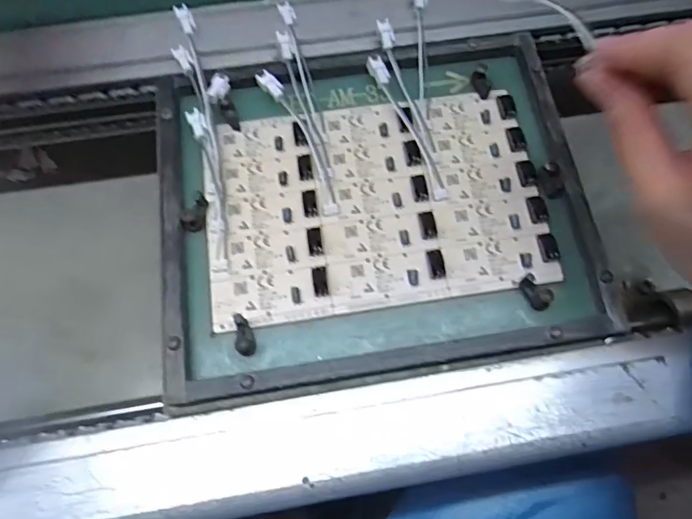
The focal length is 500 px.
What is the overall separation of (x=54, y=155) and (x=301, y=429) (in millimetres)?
325

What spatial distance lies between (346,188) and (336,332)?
8.6 cm

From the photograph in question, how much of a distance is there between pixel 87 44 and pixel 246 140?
0.440 feet

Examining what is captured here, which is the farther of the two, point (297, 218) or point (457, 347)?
point (297, 218)

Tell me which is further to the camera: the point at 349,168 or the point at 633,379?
the point at 349,168

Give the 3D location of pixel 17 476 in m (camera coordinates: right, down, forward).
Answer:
(-0.153, 0.101, 0.243)

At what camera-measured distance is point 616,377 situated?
249 millimetres

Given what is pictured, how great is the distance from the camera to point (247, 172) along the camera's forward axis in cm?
30.5

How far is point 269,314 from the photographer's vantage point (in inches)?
10.89

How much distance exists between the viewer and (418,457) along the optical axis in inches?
9.47

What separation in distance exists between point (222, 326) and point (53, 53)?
223mm

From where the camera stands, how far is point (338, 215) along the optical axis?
0.963 feet

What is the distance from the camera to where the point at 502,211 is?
292 mm

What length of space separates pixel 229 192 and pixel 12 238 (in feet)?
0.74

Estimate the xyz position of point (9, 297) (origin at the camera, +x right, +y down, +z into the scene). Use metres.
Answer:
(-0.256, 0.029, 0.398)

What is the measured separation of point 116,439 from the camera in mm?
250

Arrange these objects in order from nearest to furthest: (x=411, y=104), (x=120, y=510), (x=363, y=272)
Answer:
(x=120, y=510) → (x=363, y=272) → (x=411, y=104)

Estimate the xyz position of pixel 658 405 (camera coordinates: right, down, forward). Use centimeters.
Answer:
(15.5, 7.2, 24.3)

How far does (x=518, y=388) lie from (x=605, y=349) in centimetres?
5.4

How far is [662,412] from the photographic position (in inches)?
9.48

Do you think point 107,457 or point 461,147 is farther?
point 461,147

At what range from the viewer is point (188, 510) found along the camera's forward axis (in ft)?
0.77

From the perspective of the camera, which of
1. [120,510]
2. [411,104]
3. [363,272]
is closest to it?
[120,510]
